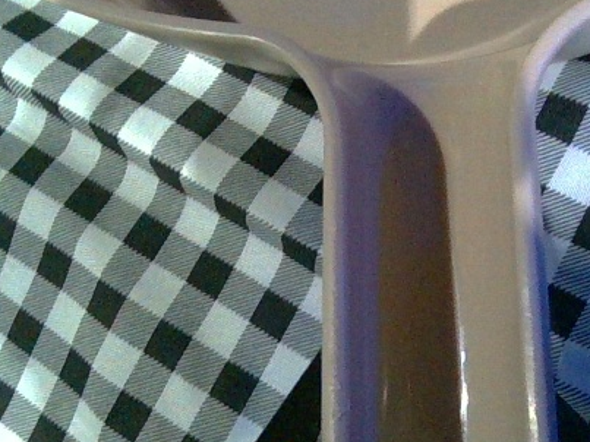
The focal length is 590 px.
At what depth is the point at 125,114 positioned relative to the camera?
163mm

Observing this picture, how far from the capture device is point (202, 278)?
0.505ft

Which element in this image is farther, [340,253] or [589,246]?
[589,246]

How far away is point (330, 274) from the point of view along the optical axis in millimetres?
77

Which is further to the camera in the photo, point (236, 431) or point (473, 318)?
point (236, 431)

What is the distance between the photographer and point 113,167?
6.54 inches

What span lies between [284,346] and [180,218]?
1.71 inches

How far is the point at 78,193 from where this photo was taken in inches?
6.61

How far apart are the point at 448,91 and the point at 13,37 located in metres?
0.140

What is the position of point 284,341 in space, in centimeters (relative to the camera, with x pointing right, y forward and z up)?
(-0.2, 14.6, -3.0)

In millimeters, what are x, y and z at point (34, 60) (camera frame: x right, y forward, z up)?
(-74, 176, 46)

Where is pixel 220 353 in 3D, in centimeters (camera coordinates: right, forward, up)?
(-1.9, 15.0, -3.3)

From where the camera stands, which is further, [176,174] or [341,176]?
[176,174]

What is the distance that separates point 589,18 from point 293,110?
87mm

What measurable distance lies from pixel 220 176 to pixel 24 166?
61 mm

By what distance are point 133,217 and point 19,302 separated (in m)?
0.041

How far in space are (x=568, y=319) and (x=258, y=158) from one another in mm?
85

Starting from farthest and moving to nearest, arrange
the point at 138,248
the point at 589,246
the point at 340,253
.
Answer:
the point at 138,248
the point at 589,246
the point at 340,253

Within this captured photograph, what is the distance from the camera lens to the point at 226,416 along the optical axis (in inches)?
5.81

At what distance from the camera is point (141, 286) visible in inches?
6.24

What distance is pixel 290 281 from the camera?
14.7cm

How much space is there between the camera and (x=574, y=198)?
0.131m

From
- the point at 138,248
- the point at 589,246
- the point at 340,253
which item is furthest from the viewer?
the point at 138,248
